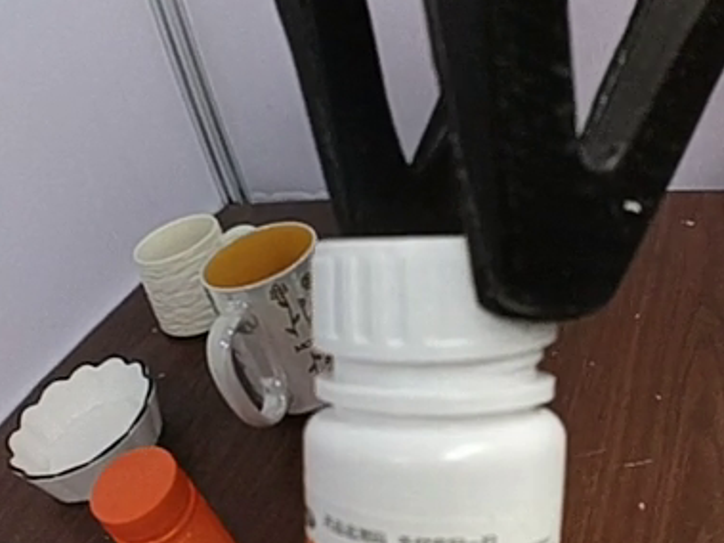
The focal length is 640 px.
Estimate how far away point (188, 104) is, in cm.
82.7
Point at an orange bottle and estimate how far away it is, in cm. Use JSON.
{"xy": [149, 507], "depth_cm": 27.0}
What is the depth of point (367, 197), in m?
0.090
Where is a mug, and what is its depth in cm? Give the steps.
Location: (264, 364)
Edge pixels: (255, 230), (273, 423)
Span in the image = sqrt((273 - 255)**2 + (423 - 230)**2) = 194 px
Physical span ~ 14.1 cm
Distance from the camera = focal length * physical span / span in the image = 640 * 14.1 / 194 = 46.5 cm
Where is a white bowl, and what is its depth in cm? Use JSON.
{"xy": [94, 415], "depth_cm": 49.2}
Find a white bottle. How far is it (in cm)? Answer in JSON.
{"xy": [434, 450], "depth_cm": 6.3}
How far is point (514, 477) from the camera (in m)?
0.065
